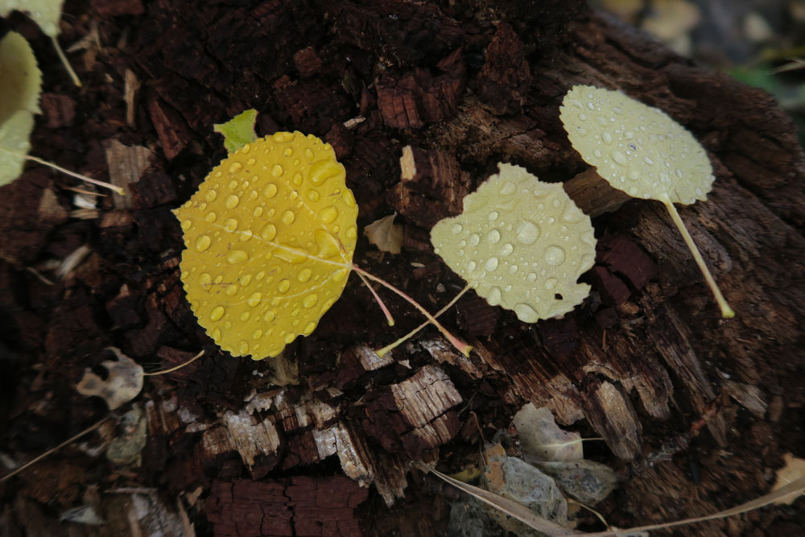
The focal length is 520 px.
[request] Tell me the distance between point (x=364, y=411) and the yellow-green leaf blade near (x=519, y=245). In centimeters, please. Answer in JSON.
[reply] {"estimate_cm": 5.1}
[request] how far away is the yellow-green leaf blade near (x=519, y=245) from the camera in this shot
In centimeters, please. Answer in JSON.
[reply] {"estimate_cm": 10.7}
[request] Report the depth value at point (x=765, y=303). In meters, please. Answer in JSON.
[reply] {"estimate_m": 0.110}
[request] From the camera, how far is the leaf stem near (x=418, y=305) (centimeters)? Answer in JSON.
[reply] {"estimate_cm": 10.2}
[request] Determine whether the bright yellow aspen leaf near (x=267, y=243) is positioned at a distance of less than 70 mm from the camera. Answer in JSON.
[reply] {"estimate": false}
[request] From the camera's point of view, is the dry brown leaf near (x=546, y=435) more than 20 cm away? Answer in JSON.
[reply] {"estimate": false}
